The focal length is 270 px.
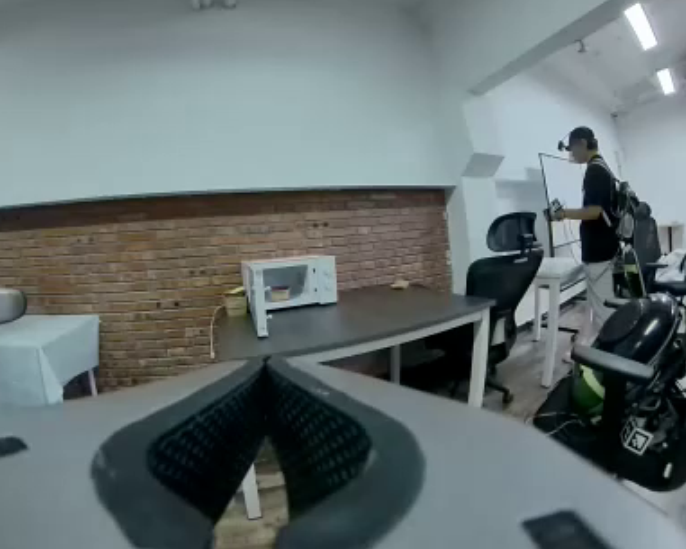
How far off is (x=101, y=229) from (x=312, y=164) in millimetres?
1297

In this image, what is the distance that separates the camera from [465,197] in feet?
6.54

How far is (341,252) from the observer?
69.59 inches

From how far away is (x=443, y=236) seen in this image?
7.088 ft

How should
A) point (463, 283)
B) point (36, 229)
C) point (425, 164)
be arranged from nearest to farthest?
point (36, 229) < point (425, 164) < point (463, 283)

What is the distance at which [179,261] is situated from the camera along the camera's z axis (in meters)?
1.33

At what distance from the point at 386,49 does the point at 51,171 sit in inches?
96.44

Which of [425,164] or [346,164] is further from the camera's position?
[425,164]

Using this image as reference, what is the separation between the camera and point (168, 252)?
1296 millimetres

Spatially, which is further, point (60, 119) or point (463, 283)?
point (463, 283)

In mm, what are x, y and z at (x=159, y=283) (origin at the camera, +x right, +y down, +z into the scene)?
(-1002, 85, 1289)

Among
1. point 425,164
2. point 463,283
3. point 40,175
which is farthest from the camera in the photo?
point 463,283

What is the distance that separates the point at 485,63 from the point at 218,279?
7.610 feet

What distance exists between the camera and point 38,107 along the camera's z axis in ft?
2.34

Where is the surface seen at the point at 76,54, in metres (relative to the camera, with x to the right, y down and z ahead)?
(-1.518, -1.273, 0.756)

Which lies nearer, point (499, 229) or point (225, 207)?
point (499, 229)

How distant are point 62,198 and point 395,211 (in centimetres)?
210.0

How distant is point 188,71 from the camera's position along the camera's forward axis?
110.4 centimetres

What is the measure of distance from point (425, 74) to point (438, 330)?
198.8 cm

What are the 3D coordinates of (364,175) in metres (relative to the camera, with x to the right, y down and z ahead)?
(0.153, -0.614, 1.660)

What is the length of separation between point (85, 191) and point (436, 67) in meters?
2.70

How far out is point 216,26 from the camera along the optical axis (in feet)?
3.72

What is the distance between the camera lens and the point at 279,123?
1387 millimetres
